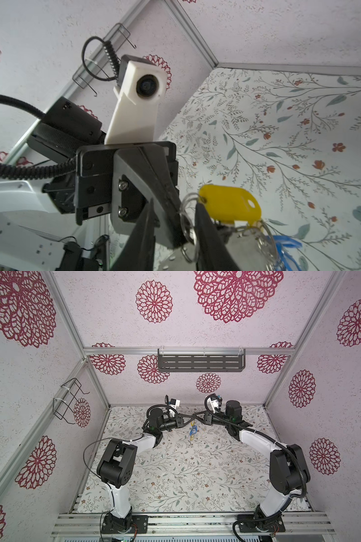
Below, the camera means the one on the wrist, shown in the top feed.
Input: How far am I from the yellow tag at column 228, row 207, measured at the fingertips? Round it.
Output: About 3 cm.
